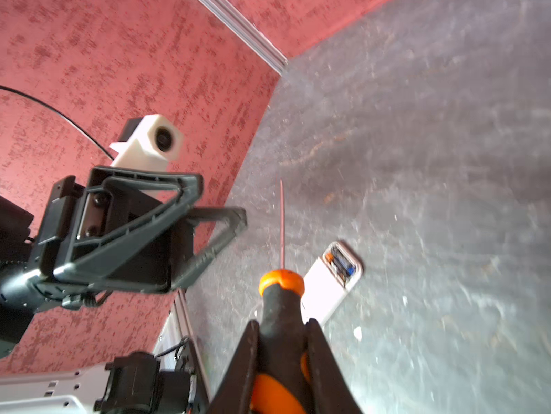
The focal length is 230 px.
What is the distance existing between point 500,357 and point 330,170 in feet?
0.865

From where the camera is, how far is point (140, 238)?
0.134 metres

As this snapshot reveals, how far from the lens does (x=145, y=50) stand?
57.0 centimetres

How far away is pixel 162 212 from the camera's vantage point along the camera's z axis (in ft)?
0.448

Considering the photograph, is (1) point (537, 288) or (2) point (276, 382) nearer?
(2) point (276, 382)

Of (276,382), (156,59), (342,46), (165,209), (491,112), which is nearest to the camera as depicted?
(276,382)

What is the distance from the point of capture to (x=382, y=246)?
10.09 inches

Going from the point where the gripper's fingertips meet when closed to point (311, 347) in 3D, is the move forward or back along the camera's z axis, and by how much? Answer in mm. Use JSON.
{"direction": "back", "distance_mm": 24}

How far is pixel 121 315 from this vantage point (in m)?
0.654

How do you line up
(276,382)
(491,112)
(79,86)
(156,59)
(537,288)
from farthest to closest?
(156,59), (79,86), (491,112), (537,288), (276,382)

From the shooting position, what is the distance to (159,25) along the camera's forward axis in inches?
22.62

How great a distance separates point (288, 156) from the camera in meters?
0.481

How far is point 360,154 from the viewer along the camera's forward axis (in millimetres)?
326

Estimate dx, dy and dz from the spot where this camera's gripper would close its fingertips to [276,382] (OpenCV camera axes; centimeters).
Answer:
(0.0, -0.2, -2.9)

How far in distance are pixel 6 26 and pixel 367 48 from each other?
0.698 meters

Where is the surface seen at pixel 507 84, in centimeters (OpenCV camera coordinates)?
(21.8, -10.8, 21.2)

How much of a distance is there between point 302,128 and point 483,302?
15.34 inches

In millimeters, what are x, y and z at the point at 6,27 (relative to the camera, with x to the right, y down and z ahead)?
(-529, -331, 455)

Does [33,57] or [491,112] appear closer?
[491,112]

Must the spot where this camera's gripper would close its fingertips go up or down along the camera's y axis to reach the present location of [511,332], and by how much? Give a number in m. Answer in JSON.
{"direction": "down", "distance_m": 0.033}

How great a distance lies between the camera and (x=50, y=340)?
23.11 inches

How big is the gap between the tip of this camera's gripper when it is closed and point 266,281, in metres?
0.020

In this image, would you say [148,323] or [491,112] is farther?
[148,323]

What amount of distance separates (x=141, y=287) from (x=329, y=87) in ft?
1.456

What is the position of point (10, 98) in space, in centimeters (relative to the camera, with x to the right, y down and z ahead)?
(-54.1, -20.8, 47.6)

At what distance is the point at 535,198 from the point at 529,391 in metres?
0.123

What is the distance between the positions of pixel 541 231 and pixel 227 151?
66.9 cm
